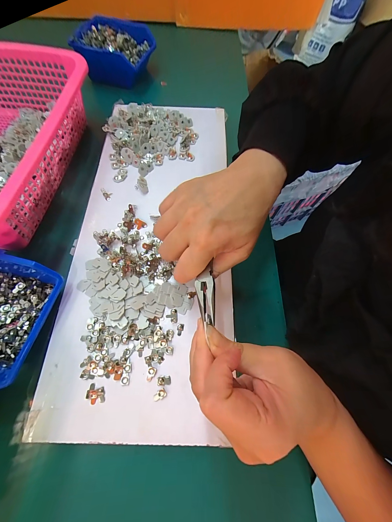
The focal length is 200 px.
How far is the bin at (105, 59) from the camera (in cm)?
42.5
